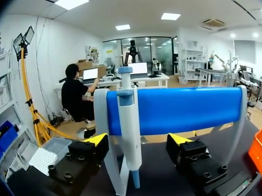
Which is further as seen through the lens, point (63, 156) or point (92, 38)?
point (92, 38)

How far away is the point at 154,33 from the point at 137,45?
1.226m

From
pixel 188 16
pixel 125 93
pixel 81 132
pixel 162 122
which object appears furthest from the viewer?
pixel 188 16

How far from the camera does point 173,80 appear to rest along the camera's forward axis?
4161 millimetres

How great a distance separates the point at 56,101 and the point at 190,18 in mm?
4868

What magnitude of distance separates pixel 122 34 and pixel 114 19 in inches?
87.46

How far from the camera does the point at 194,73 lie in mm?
2969

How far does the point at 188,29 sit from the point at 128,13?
2.732 meters

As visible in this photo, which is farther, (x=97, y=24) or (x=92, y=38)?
(x=92, y=38)

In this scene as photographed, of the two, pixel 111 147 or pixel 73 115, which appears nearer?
pixel 111 147

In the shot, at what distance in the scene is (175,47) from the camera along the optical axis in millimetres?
4704

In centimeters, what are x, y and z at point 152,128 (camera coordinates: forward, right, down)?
(14.3, 3.1, 4.5)

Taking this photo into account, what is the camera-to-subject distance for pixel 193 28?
3.116 metres

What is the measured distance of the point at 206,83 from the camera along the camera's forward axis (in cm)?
347.5

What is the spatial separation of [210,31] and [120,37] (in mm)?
4783

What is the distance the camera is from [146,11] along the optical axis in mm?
2274

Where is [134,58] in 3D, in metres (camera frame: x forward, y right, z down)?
(2.804, 0.089, -1.132)

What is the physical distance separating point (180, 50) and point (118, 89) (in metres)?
4.840

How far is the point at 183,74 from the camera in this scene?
158.50 inches

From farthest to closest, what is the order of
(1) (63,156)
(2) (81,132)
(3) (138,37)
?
(3) (138,37) > (2) (81,132) > (1) (63,156)

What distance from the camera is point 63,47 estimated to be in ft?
7.288

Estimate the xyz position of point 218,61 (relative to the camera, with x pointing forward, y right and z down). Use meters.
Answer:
(3.287, 4.178, -1.774)

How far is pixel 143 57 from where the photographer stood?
528.6cm
